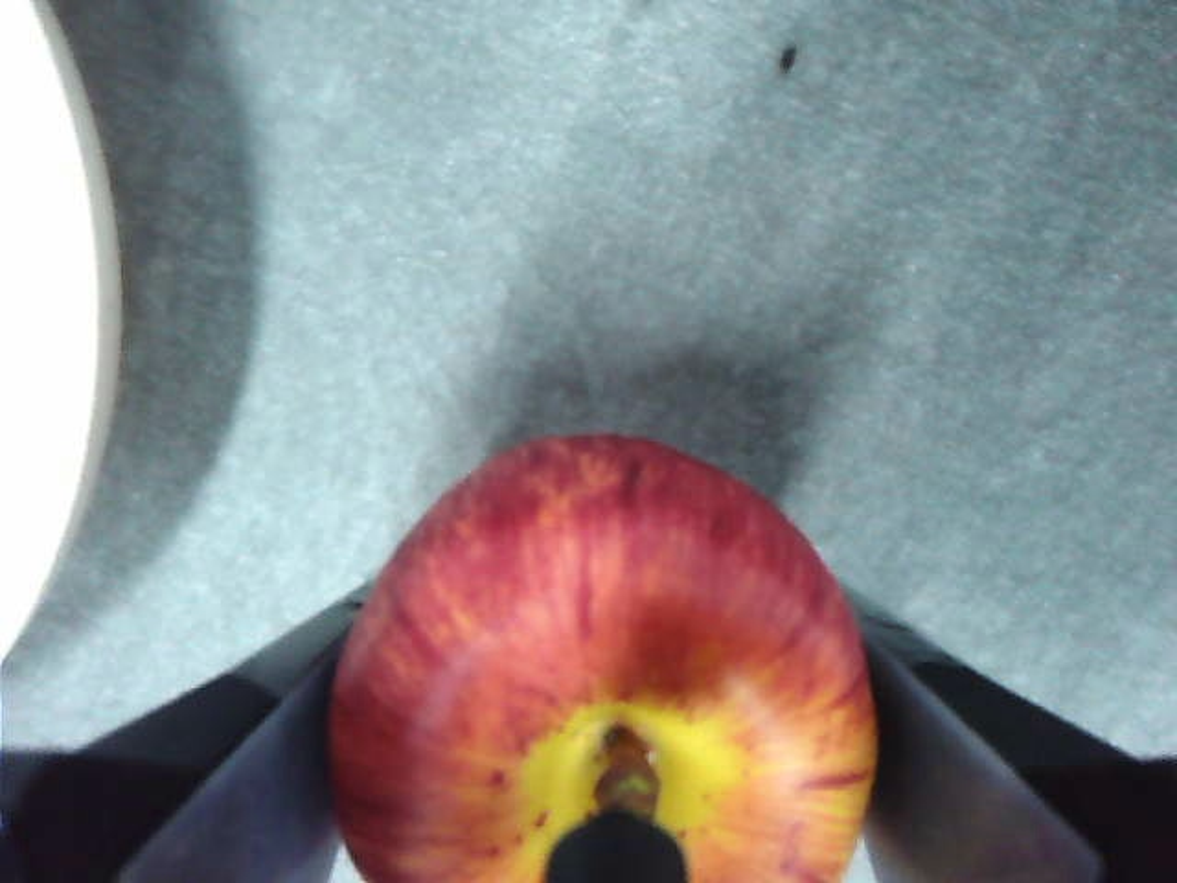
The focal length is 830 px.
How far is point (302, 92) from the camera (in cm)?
14.2
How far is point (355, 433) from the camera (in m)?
0.151
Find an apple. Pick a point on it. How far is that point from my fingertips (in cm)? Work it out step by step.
Where the fingertips would meet: pixel (602, 599), depth ≈ 13.4 cm
Apple: pixel (602, 630), depth ≈ 8.7 cm
Forward = object depth − fingertip depth = 8.7 − 13.4 = -4.7 cm
Right of the fingertips ≈ 0.0 cm
Down from the fingertips ≈ -0.6 cm
Distance = √(forward² + right² + down²) = √((-4.7)² + 0.0² + (-0.6)²) = 4.7 cm
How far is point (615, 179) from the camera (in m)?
0.142
